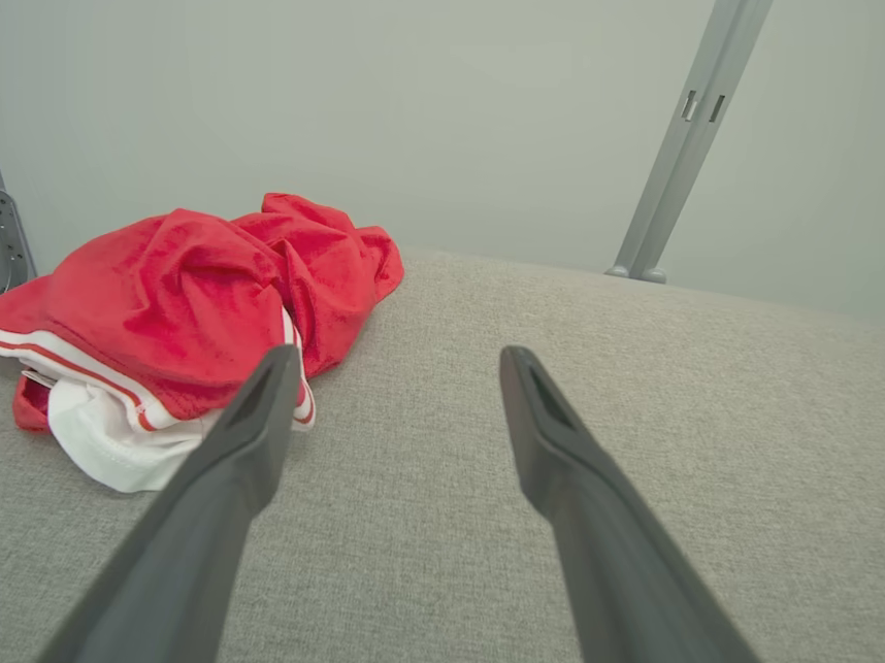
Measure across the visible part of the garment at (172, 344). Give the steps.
Actual span ≈ 25.5 cm
Edges: (13, 410), (397, 252)
Span in the image = √((397 − 13)² + (410 − 252)²) = 415 px
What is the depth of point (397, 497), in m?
0.214
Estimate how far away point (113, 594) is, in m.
0.060
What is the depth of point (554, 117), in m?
0.638
